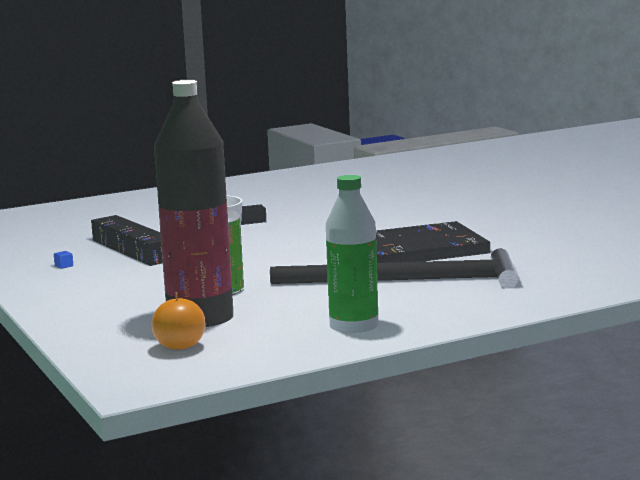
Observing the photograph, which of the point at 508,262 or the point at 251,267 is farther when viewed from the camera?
the point at 251,267

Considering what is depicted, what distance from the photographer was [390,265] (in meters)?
1.847

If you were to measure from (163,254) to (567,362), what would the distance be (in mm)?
1899

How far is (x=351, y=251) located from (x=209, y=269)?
18.9 cm

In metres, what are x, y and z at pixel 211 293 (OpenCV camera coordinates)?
(-0.139, 0.069, 1.687)

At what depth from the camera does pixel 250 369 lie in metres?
1.542

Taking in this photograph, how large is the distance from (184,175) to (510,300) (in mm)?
465

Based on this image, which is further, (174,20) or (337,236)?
(174,20)

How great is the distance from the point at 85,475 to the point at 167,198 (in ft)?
4.408

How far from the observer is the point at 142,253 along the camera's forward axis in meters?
1.990

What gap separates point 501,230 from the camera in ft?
6.871

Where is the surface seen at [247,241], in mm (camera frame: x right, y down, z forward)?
(-115, 2, 2092)

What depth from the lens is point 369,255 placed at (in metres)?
1.634

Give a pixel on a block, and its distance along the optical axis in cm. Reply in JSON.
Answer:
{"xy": [253, 214], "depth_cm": 219.5}

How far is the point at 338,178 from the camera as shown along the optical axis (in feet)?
5.340

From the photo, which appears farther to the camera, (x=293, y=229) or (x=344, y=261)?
(x=293, y=229)

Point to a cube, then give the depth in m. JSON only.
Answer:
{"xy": [63, 259], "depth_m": 1.981}

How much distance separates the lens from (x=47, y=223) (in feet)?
7.408

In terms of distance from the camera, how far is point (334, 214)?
64.15 inches
